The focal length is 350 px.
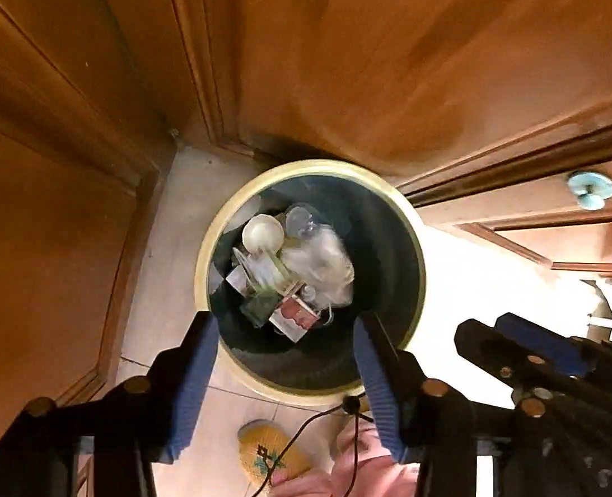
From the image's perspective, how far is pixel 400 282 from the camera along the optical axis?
1.294 feet

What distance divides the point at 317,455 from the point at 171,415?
58.3 centimetres

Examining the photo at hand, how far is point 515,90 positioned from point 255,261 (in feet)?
1.191

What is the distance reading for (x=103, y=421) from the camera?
2.41 inches

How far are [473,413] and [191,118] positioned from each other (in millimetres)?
396

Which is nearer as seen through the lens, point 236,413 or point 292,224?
point 292,224

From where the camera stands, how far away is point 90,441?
0.202 ft

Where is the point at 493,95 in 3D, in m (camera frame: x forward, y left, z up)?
(0.157, -0.105, 0.083)

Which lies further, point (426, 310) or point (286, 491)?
point (286, 491)

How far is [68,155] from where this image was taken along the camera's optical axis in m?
0.198

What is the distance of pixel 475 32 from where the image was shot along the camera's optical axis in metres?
0.118

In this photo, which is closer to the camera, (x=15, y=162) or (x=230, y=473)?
(x=15, y=162)

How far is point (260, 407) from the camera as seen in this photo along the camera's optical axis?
1.764 ft

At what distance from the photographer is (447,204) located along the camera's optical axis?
1.113 feet

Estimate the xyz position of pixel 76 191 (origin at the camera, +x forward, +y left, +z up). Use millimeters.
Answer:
(227, 181, 44)

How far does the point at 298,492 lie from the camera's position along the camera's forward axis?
1.431ft

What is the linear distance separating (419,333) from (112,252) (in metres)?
0.351
